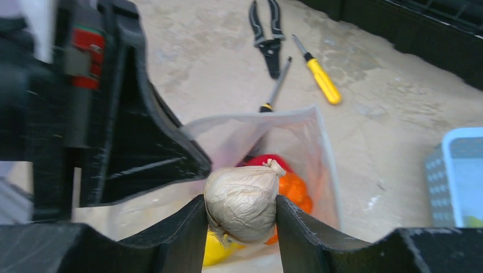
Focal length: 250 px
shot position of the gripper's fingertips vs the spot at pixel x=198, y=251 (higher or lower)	higher
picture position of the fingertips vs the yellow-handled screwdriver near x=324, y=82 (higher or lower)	lower
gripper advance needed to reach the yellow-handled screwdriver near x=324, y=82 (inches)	10
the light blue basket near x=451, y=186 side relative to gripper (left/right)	right
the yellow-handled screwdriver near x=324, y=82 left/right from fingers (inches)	5 to the right
